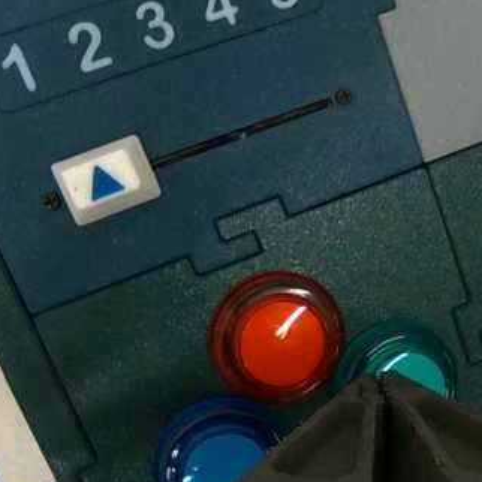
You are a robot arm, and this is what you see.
From what you can see, is the red button @ (277, 340) too wide to fit between fingers opened to 0.6 inches? Return a boolean.
true
Say whether the red button @ (277, 340) appears up or down from the blue button @ (210, 458) in the image.
up
